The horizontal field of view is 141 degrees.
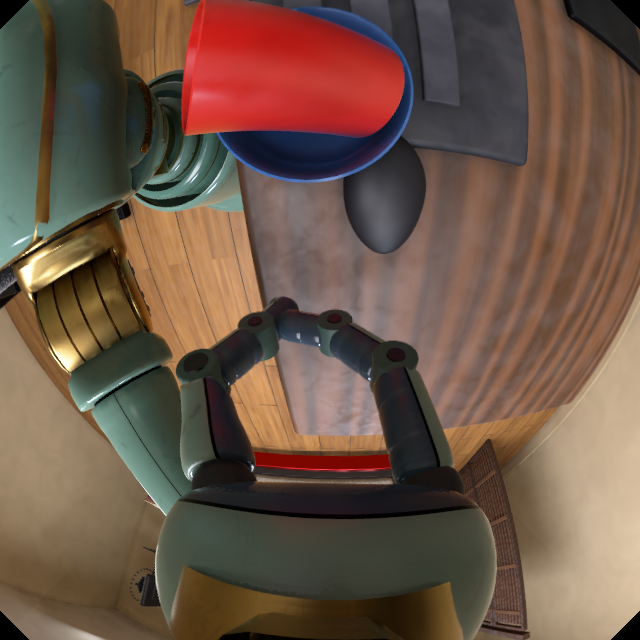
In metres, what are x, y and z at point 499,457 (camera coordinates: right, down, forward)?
(2.038, 1.561, 2.174)

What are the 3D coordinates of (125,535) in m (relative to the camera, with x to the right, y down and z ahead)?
(-3.340, 3.701, 2.447)

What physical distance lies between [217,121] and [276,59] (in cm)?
3.7

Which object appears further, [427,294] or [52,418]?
[52,418]

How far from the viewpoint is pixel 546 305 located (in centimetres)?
25.3

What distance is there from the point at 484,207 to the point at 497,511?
2.49m

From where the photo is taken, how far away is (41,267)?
10.1cm

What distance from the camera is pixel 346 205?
196 mm

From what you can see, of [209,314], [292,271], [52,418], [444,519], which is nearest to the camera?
[444,519]

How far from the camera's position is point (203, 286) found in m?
1.11

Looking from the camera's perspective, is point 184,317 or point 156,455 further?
point 184,317

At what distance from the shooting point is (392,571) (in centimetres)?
1.8

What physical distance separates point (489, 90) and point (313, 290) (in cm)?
25.9

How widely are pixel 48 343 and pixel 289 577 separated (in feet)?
0.70

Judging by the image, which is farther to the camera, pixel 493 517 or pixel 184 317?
pixel 493 517

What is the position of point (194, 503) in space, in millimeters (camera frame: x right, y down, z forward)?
(-19, 28, 29)

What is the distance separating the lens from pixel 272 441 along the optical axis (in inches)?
75.60

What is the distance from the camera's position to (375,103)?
99 mm

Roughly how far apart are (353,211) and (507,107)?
175mm

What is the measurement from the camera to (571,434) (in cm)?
143.9

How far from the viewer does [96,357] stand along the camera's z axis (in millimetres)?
142

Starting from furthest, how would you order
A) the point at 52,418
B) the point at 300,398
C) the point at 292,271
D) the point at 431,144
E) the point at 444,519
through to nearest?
1. the point at 52,418
2. the point at 300,398
3. the point at 292,271
4. the point at 431,144
5. the point at 444,519

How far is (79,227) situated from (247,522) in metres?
0.20
